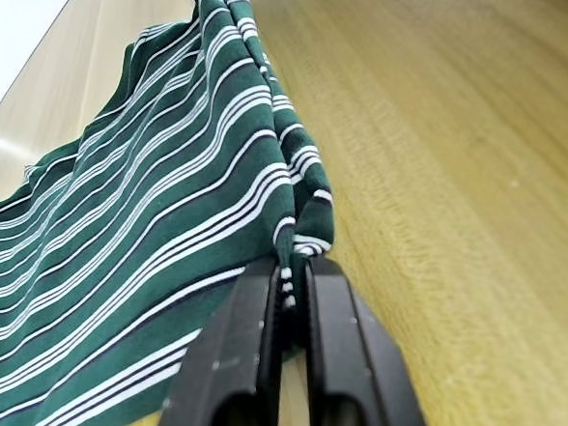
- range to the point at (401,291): 96 millimeters
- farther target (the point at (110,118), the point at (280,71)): The point at (110,118)
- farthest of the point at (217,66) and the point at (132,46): The point at (132,46)
